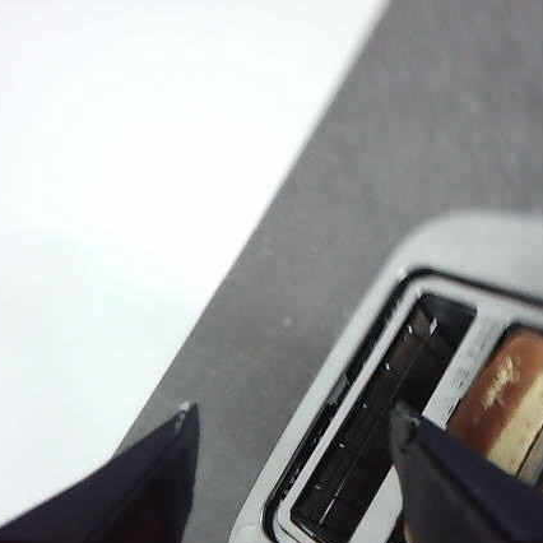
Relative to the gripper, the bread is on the right.
